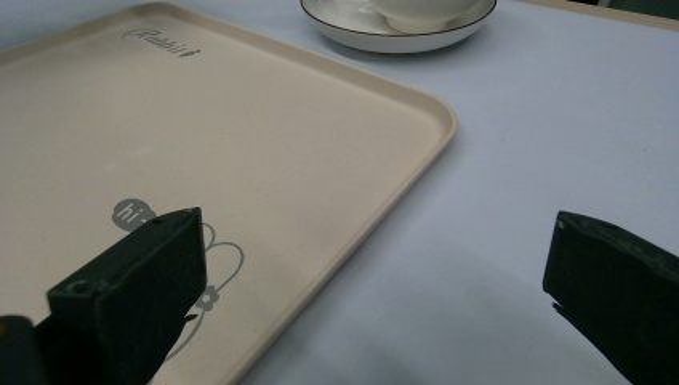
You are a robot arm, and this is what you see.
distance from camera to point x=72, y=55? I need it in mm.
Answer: Around 332 millimeters.
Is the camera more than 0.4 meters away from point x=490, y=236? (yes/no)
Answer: No.
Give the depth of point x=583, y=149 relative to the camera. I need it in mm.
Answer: Around 215 millimeters.
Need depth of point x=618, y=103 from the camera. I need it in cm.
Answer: Around 24.5 centimeters.
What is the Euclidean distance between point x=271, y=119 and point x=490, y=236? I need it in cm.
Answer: Around 16.1 centimeters.
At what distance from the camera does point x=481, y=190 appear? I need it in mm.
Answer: Around 198 millimeters.
